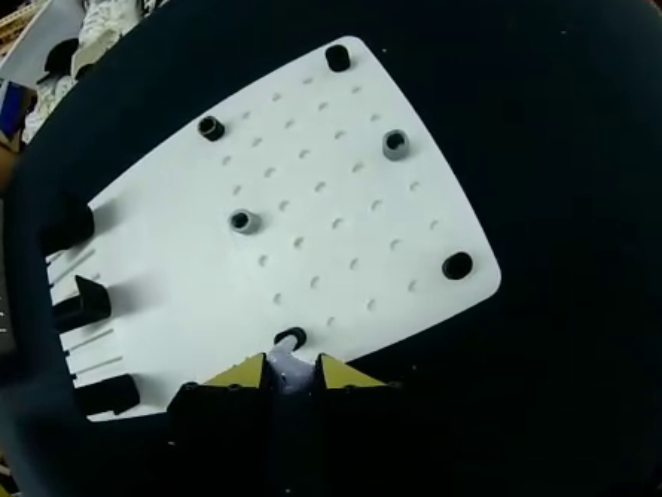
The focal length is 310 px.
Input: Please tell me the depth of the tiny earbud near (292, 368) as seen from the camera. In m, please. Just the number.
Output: 0.11
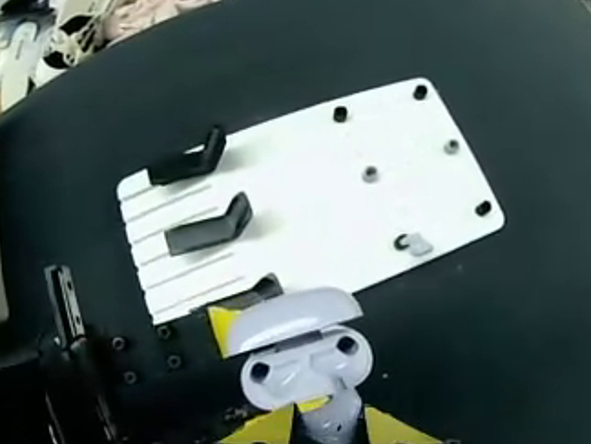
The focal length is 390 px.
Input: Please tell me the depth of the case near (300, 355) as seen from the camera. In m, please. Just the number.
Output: 0.12
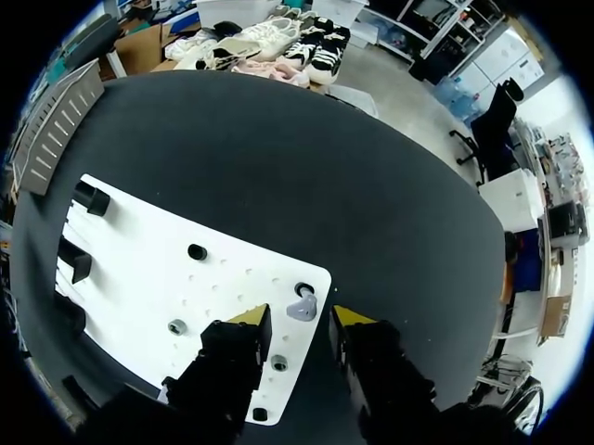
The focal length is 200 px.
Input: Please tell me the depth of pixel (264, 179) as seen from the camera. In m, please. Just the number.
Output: 0.16
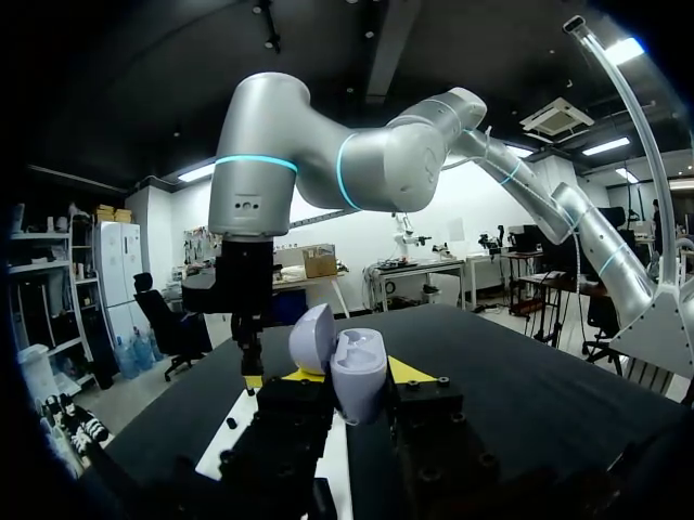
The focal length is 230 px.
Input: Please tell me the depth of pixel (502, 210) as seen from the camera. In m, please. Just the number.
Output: 3.26
